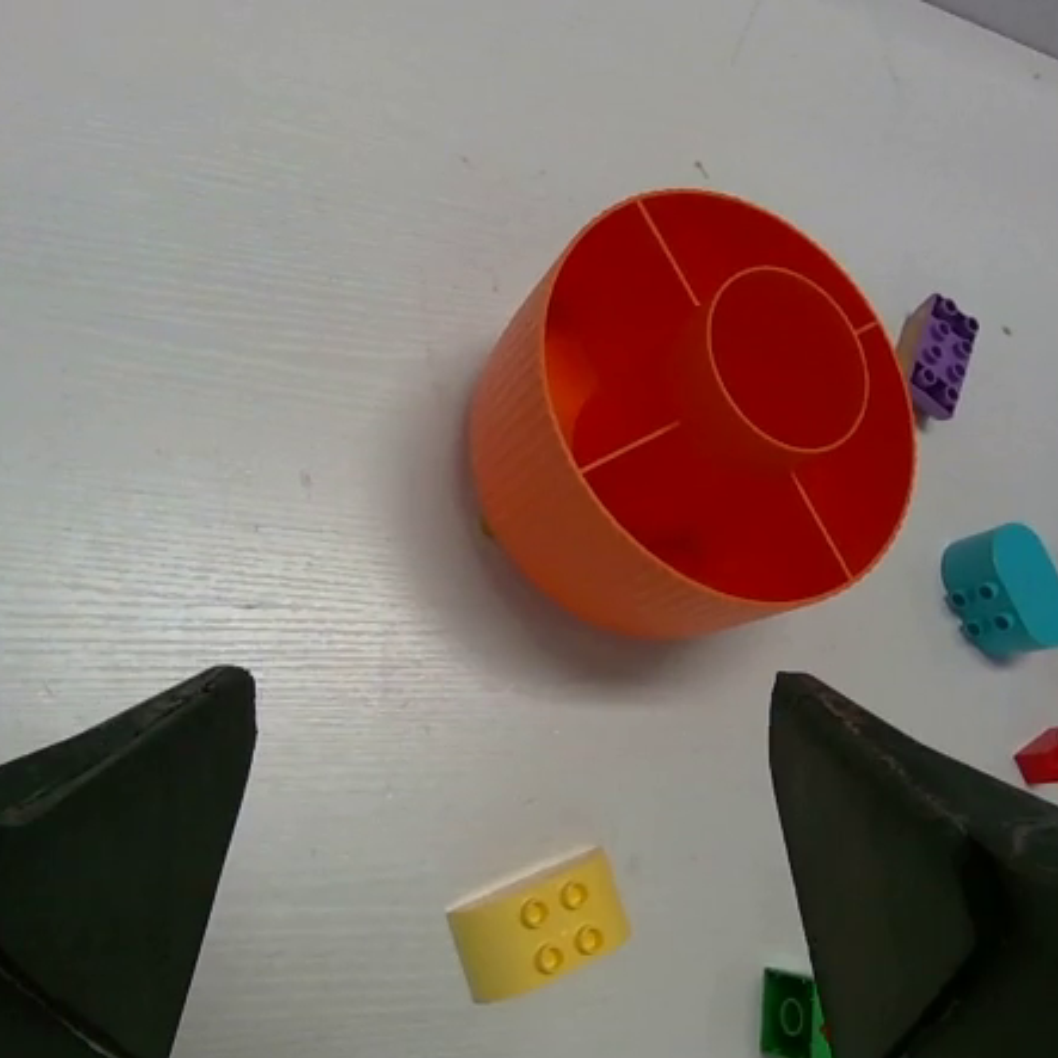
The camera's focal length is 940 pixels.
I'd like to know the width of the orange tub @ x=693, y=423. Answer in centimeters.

To fit around the orange tub @ x=693, y=423, the fingers should spread 14.6 cm.

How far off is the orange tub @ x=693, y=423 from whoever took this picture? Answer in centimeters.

The distance from the camera to the orange tub @ x=693, y=423 is 29.2 cm.

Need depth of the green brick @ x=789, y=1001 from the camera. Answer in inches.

The green brick @ x=789, y=1001 has a depth from the camera of 14.2 in.

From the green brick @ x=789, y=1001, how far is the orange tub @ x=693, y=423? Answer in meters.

Measured point to point, the green brick @ x=789, y=1001 and the orange tub @ x=693, y=423 are 0.228 m apart.

